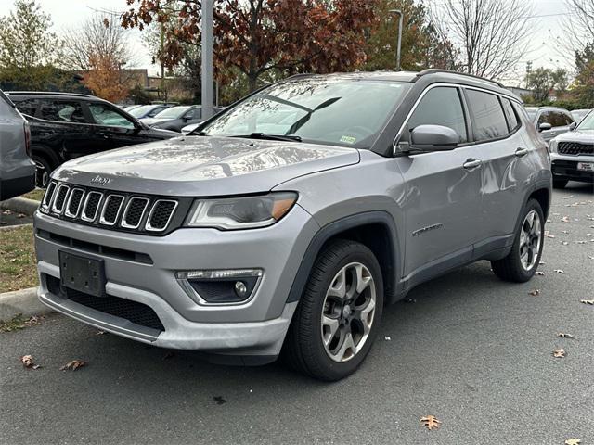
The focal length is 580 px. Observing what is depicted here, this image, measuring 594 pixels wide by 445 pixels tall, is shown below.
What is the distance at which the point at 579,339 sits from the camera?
4.16m

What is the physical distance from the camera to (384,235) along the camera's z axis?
3561 mm

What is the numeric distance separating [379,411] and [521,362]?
1.21 m

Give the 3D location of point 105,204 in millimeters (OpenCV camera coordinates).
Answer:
(-977, -92, 2951)

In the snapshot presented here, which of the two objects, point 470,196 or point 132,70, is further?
point 132,70

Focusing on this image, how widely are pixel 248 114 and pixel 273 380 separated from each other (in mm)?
2127

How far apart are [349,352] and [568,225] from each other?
6.33 metres

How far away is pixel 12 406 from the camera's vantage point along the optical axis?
9.95 feet

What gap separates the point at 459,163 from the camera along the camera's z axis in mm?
4203

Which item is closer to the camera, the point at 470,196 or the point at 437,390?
the point at 437,390

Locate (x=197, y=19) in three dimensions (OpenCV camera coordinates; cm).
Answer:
(-146, -297, 845)

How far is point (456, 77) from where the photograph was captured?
4.61 m

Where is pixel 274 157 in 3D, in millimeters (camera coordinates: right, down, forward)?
(-128, -367, 3250)

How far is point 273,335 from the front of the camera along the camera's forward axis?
286 centimetres

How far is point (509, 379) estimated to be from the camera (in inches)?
136

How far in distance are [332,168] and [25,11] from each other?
32.8m

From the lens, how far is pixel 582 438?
9.39 feet

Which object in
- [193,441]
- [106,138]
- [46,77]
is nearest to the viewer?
[193,441]

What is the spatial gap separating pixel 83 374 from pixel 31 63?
32205mm

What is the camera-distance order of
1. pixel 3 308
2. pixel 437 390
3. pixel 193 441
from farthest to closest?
pixel 3 308 → pixel 437 390 → pixel 193 441

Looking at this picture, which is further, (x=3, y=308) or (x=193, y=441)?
(x=3, y=308)

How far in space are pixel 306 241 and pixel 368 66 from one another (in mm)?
29891

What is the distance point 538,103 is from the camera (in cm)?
4128
